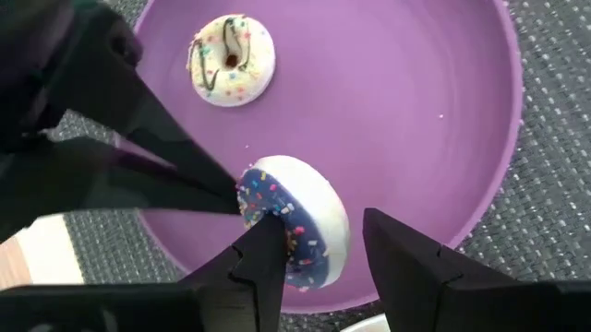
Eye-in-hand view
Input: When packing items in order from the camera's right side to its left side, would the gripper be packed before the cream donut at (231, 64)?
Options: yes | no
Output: yes
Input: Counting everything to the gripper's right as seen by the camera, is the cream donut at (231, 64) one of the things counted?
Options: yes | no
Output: no
